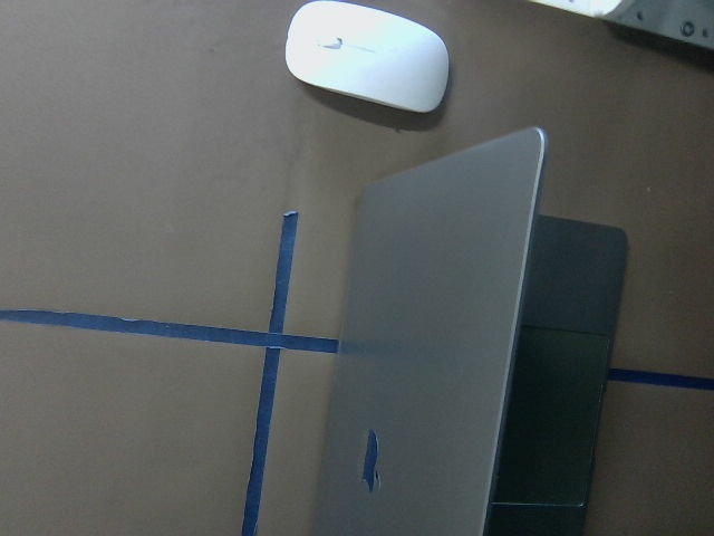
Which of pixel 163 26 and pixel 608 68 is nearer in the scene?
pixel 163 26

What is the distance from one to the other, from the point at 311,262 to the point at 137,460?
175mm

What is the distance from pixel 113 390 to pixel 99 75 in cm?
20.2

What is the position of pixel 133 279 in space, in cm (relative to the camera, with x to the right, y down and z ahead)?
(-14.6, 0.6, 33.7)

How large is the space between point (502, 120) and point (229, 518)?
1.129ft

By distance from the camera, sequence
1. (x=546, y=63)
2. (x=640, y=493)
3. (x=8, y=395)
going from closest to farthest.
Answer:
(x=8, y=395), (x=546, y=63), (x=640, y=493)

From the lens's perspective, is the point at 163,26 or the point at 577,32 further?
the point at 577,32

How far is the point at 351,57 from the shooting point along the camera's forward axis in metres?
0.340

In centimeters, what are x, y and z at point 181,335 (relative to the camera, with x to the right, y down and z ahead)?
(-11.7, 4.3, 34.4)

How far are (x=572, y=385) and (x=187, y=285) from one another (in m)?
0.293

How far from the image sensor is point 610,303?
1.324 feet

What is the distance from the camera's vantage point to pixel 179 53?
33.6 cm

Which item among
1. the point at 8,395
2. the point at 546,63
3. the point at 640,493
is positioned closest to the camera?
the point at 8,395

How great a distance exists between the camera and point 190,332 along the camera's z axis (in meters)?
0.345

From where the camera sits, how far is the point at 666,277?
1.373 feet

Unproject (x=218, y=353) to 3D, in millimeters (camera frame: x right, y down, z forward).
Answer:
(-94, 56, 351)

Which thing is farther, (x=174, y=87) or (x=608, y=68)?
(x=608, y=68)

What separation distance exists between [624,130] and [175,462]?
412mm

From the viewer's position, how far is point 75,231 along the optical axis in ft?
1.078

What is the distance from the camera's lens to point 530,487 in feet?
1.287

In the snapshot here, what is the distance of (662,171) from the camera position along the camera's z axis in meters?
0.413

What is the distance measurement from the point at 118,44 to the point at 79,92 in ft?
0.129

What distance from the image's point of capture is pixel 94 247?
331 mm
